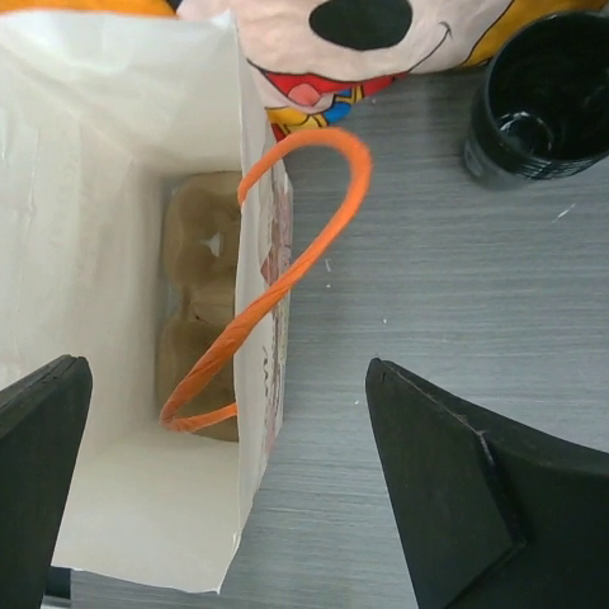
**Along the approach vector, what's the offset from the TCP to the cup located at (557, 104)? (in millimetres)**
245

**Give the horizontal offset in the image from the fingertips to the bag located at (89, 113). (in millimetres)**
left 75

**Left/right offset of the cup located at (557, 104) with respect to the end effector? (in millimetres)**
right 228

**How much approach distance remains between the fingertips and the bag located at (89, 113)? (in millimetres)**
169

